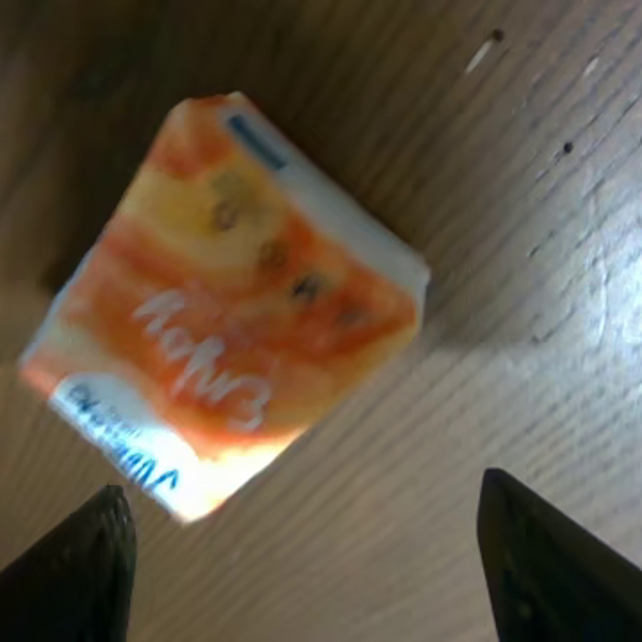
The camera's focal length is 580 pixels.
### To reach the packet at (x=239, y=300), how far do I go left or right, up or down, forward or back? In inches, please. Answer in JSON. Positive means left and up and forward.
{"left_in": 0.3, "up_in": 1.4, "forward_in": 0.5}

